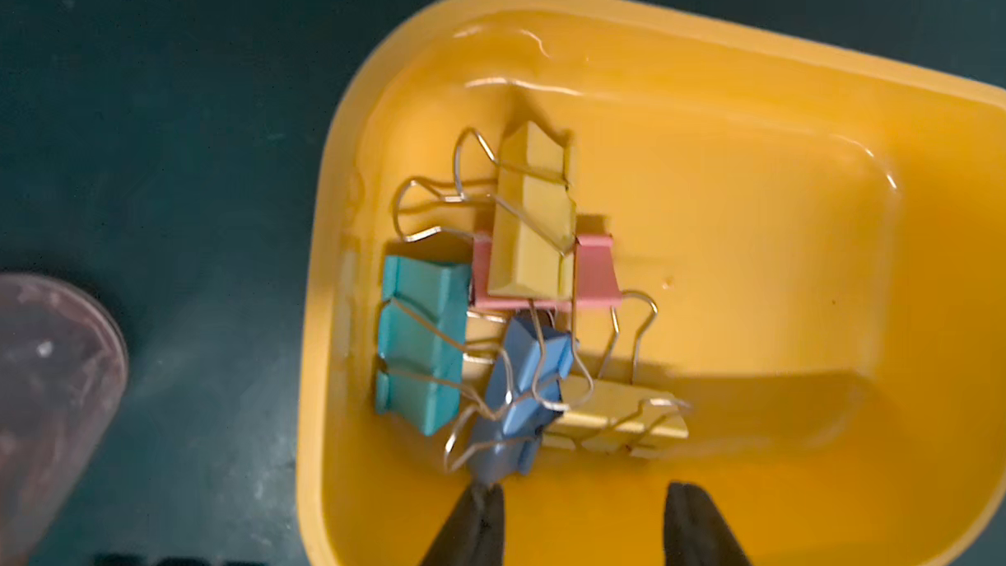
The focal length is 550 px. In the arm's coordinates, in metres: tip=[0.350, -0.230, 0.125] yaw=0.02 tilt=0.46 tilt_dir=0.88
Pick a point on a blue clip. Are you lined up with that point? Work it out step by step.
Blue clip: at (427, 286)
Where the gripper would land: (495, 322)
Gap right in the image: about -0.022 m
Gap up in the image: about 0.015 m
Image right, in the arm's axes = (cos(yaw), sin(yaw)) = (cos(0.02), sin(0.02)) = (1.000, 0.020)
Image up, in the arm's axes = (-sin(yaw), cos(yaw)) = (-0.020, 1.000)
Move = gap right * image right + gap up * image up = -0.022 * (1.000, 0.020) + 0.015 * (-0.020, 1.000) = (-0.022, 0.015) m
Target = tip + move = (0.350, -0.230) + (-0.022, 0.015) = (0.328, -0.215) m
Length of the move = sqrt((-0.022)^2 + 0.015^2) = 0.027 m
Lined up (within 0.02 m)? 0.027 >= 0.02, so no
